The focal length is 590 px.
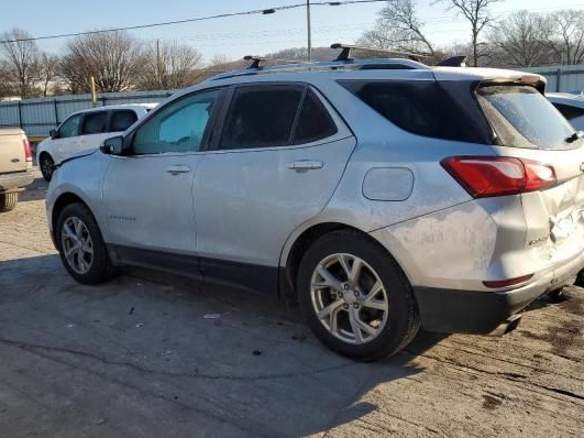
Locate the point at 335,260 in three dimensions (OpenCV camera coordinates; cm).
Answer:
(27, 25, 365)

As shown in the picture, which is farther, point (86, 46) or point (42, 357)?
point (86, 46)

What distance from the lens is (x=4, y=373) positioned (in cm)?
378

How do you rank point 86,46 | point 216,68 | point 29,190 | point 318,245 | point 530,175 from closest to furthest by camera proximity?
point 530,175 → point 318,245 → point 29,190 → point 216,68 → point 86,46

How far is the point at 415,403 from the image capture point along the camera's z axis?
10.5ft

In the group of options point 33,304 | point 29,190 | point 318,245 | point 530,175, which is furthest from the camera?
point 29,190

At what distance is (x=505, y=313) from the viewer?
3145mm

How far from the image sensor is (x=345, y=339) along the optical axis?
12.2 ft

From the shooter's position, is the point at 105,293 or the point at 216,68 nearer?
the point at 105,293

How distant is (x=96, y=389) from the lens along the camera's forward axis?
3.50 meters

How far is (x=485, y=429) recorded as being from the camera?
2.92 metres

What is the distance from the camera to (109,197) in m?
5.13

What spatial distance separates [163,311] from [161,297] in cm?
38

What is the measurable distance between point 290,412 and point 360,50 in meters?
2.79

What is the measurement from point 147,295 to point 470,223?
3138mm

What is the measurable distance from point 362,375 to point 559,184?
1.60 metres

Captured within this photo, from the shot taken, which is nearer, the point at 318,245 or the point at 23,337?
the point at 318,245

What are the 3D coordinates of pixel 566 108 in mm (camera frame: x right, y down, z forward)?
(3896, -1566, 8368)

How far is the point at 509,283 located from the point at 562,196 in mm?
729

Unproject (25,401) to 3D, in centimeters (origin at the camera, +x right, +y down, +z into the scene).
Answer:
(-153, 105, 340)

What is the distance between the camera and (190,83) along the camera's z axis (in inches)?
2302

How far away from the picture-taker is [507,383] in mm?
3380

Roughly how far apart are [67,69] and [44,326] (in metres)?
68.0
